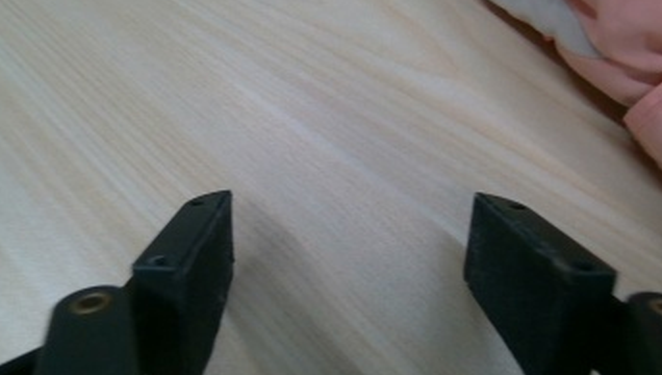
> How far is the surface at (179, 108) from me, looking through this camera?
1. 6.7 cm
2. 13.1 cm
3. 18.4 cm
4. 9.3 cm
2.
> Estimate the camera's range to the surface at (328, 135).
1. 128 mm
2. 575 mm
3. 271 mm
1.
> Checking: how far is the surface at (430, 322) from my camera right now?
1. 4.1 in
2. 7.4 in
1.
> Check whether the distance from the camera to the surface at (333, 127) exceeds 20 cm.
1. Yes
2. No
2.
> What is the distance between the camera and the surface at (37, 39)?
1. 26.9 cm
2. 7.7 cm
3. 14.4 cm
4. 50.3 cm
3.
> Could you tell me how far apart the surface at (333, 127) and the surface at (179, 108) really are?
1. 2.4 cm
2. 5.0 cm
2.
